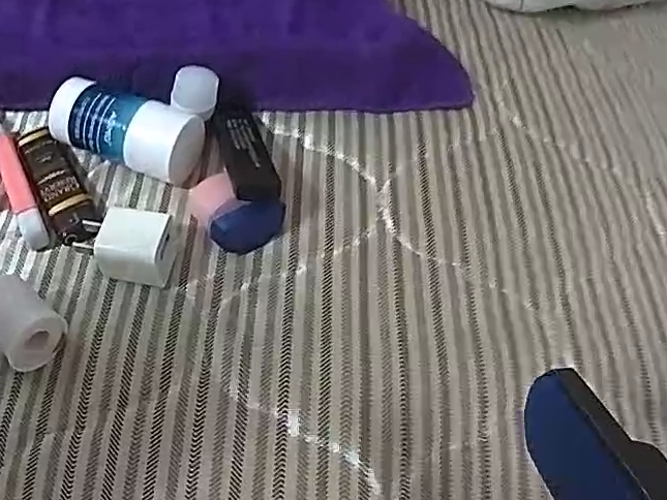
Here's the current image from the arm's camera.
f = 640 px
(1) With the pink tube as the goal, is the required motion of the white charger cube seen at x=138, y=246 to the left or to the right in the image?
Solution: left
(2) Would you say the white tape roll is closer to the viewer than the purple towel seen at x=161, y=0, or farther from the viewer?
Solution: closer
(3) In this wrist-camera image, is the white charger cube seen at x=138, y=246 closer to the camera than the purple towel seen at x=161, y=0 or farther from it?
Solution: closer
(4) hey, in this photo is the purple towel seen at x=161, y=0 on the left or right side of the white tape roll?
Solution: right
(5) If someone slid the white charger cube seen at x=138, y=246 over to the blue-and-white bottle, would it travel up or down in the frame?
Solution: up
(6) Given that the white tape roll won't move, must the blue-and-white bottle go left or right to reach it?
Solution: left
